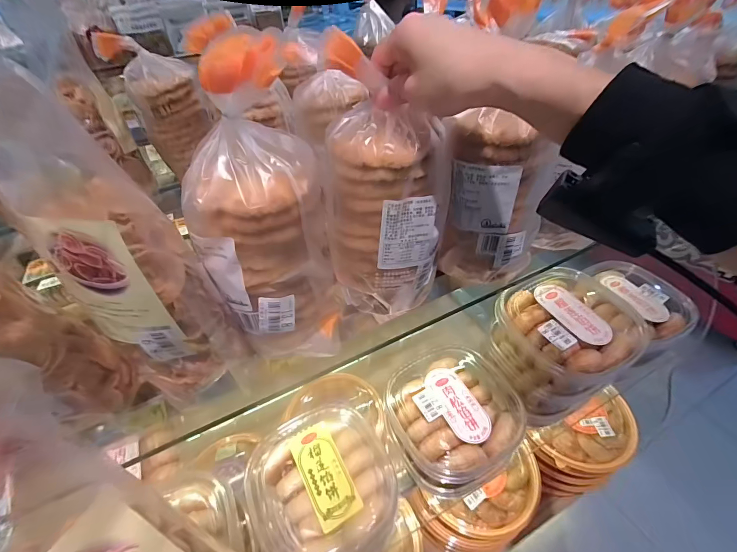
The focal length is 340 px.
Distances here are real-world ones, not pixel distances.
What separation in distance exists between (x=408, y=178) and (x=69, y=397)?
0.949ft

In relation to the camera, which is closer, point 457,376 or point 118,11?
point 457,376

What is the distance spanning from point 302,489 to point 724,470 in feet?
4.921

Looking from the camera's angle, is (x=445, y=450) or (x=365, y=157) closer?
(x=365, y=157)

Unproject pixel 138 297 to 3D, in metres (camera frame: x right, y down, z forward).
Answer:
(-0.143, 0.013, 0.214)

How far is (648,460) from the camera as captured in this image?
1265mm

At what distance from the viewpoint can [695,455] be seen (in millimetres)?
1196

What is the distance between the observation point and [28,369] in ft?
0.679

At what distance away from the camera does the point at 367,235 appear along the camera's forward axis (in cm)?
30.1

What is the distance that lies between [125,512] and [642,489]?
1.663 m

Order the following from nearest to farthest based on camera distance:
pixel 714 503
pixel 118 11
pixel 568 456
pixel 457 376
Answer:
pixel 457 376
pixel 568 456
pixel 714 503
pixel 118 11

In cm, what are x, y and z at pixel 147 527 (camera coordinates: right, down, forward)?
(-10.2, 11.6, 15.9)

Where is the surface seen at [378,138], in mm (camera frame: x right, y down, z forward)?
(7, -104, 260)

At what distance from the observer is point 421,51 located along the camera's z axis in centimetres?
21.3

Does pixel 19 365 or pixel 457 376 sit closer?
pixel 19 365

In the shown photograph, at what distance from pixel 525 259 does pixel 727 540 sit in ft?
4.731

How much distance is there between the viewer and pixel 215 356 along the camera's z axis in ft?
0.902

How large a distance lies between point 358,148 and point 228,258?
12.8cm

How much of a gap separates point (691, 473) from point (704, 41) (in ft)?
4.780

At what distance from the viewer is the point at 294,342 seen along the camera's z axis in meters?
0.313

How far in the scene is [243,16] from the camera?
5.475 ft

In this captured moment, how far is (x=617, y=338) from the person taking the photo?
0.454 metres

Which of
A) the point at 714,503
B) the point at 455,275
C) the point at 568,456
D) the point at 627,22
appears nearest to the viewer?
the point at 627,22
